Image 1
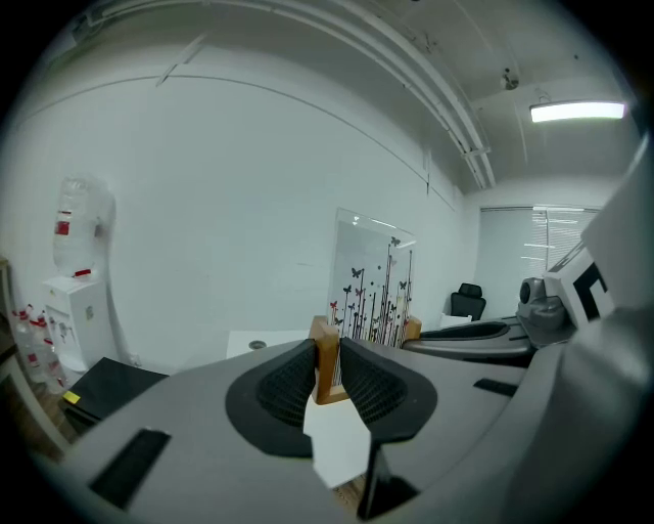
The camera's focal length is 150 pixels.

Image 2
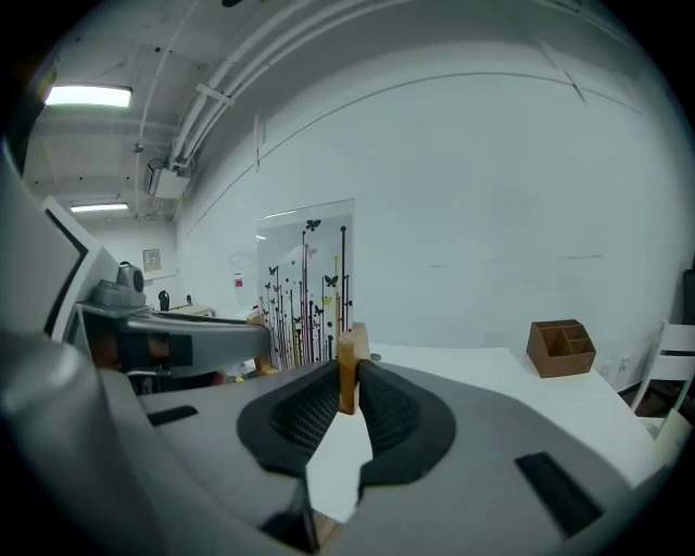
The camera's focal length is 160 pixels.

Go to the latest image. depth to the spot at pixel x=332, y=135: 83.4 cm
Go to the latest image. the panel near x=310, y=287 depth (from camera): 11.4 cm
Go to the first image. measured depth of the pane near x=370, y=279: 11.7 cm
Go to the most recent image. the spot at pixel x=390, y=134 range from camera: 69.2 cm
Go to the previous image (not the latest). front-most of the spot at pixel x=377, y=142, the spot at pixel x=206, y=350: The spot at pixel x=206, y=350
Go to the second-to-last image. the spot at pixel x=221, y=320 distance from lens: 69.9 cm
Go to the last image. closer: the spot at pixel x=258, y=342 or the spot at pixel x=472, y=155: The spot at pixel x=258, y=342
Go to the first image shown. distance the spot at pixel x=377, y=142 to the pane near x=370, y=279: 144.1 cm
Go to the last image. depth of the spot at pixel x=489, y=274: 60.9 cm
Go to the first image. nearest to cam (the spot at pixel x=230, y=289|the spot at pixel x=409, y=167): The spot at pixel x=230, y=289
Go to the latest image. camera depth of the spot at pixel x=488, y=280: 61.4 cm
